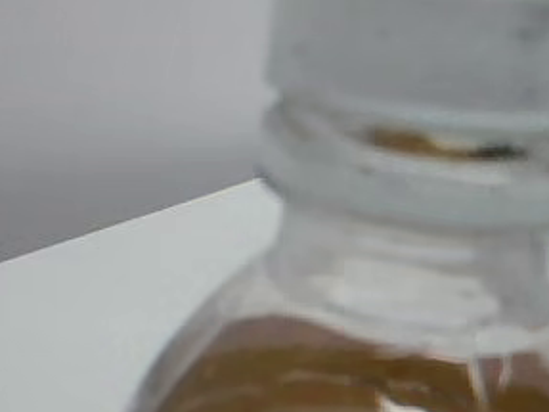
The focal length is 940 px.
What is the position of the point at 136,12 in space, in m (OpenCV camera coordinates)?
(-0.087, -0.122, 0.617)

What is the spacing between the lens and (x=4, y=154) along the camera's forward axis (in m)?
0.580

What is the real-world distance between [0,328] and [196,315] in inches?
3.62

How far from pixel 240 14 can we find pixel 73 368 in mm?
334

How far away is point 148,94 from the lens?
0.644 m

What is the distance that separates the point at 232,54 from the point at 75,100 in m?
0.130

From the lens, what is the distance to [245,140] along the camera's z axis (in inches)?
28.47

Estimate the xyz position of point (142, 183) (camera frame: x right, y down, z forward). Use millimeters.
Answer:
(-91, -16, 664)

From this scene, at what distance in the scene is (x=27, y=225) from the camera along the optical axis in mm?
608

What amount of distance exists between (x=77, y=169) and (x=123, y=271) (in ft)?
0.404

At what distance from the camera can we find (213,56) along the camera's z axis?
673 mm

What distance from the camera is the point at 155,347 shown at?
1.468 feet

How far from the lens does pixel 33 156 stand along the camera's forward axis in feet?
1.951

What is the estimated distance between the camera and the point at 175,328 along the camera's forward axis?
1.531ft

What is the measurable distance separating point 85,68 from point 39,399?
0.262 m

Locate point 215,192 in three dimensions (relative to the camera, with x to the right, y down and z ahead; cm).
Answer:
(-4.0, -0.9, 64.8)

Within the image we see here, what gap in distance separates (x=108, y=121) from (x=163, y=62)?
0.183 feet

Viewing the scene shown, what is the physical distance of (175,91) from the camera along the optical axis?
65.8 centimetres
